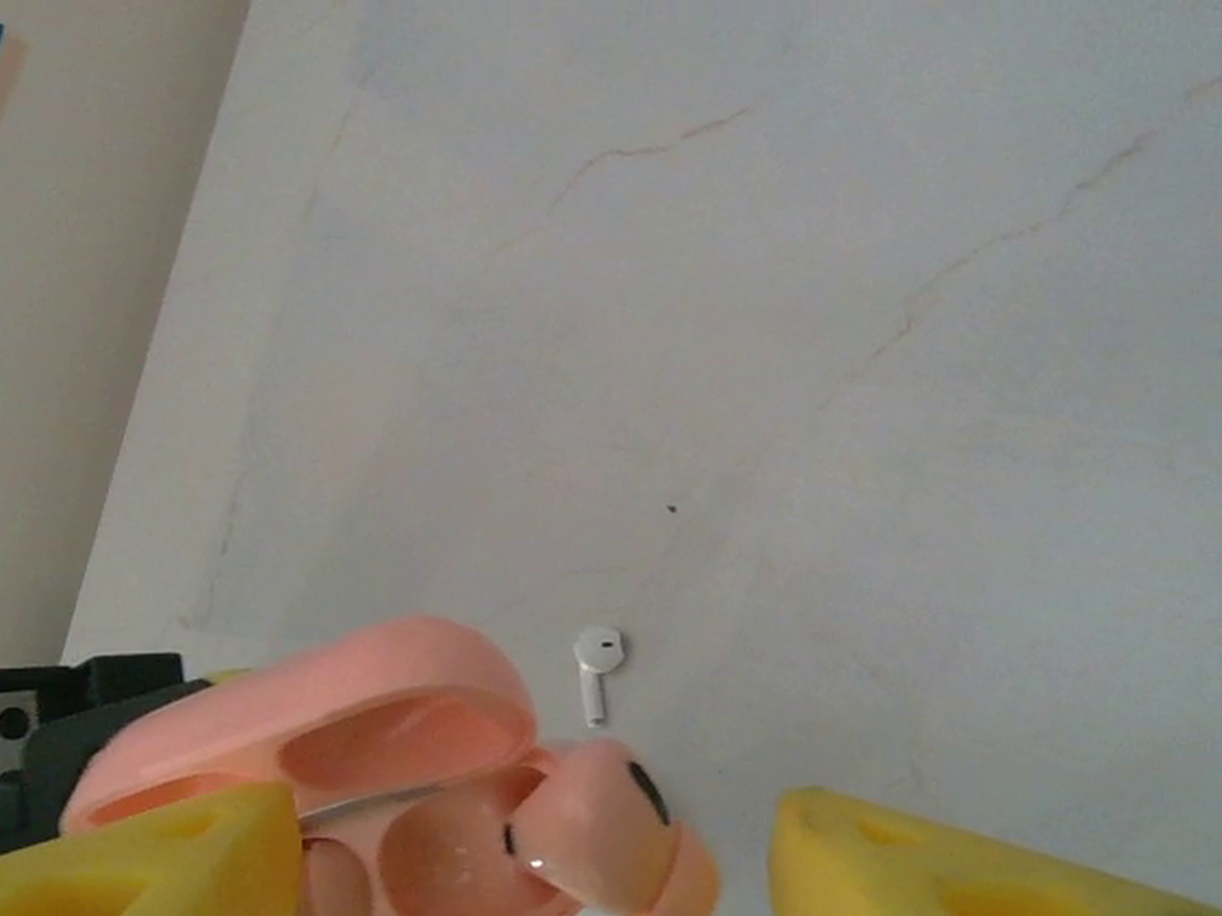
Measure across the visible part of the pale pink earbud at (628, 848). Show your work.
Physical size ~ 1.4 cm
Opposite edges: (582, 901), (665, 806)
Size in the image = sqrt((665 - 582)**2 + (901 - 806)**2) = 126 px
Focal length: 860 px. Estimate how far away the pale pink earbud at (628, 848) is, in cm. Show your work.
Distance from the camera = focal length * physical size / size in the image = 860 * 1.4 / 126 = 9.6 cm
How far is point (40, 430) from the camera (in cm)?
65.1
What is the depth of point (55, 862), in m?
0.071
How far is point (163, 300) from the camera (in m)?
0.626
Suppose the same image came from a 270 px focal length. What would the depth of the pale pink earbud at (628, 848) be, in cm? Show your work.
Distance from the camera = focal length * physical size / size in the image = 270 * 1.4 / 126 = 3.0 cm
